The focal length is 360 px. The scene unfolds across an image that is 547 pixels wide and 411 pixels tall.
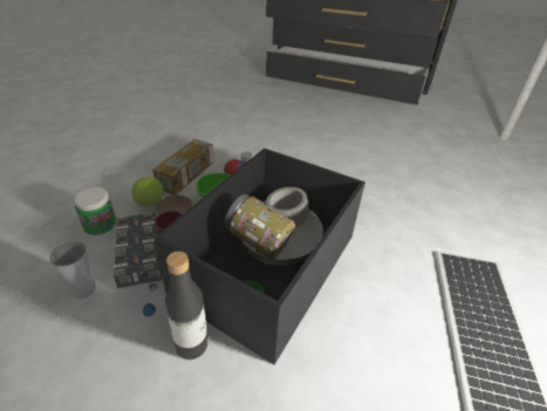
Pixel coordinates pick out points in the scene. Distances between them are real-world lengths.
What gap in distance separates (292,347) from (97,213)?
52.8cm

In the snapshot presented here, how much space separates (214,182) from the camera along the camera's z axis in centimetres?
102.4

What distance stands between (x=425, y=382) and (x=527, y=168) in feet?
2.85

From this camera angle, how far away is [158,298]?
2.454ft

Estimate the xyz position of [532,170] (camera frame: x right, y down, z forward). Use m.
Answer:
(0.802, -0.113, 1.185)

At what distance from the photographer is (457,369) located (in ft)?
2.21

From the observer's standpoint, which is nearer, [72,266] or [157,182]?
[72,266]

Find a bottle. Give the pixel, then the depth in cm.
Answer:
(185,309), 56.5 cm

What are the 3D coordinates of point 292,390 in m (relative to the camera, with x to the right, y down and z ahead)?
(0.029, 0.307, 0.629)

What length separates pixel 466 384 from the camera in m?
0.64

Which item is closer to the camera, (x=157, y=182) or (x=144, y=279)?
(x=144, y=279)

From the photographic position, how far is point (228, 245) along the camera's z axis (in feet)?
2.85

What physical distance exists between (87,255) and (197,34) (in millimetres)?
2044

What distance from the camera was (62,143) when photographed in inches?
47.06

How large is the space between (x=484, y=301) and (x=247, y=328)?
1.588 ft

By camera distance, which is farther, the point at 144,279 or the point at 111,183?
the point at 111,183

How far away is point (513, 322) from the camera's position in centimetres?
73.7

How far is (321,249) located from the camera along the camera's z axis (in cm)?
66.0

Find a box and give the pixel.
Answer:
[184,165]

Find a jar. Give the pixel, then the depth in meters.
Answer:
[259,225], 0.707 meters

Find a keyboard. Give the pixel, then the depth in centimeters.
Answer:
[493, 350], 69.0 centimeters
